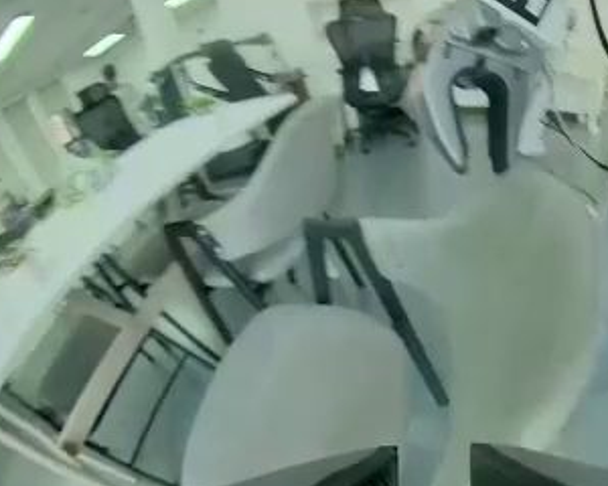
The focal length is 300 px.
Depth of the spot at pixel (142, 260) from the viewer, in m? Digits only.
1.135
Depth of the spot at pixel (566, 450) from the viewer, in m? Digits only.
0.521
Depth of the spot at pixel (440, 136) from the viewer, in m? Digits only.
0.254
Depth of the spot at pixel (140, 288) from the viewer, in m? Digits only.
1.053
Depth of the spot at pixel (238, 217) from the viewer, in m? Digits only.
0.692
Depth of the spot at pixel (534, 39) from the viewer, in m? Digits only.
0.192
